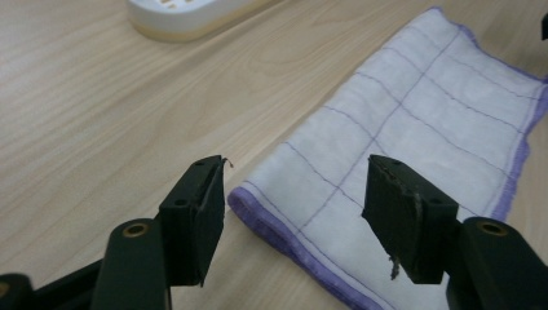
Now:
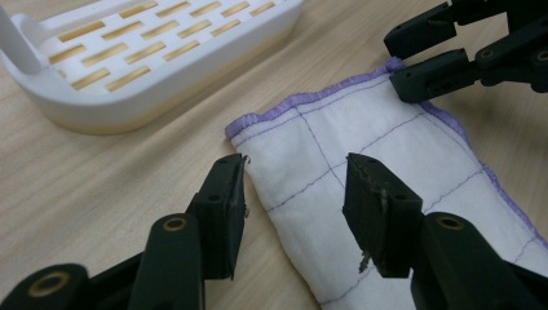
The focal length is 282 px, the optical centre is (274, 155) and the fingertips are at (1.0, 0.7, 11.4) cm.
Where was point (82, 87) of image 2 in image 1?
[167, 1]
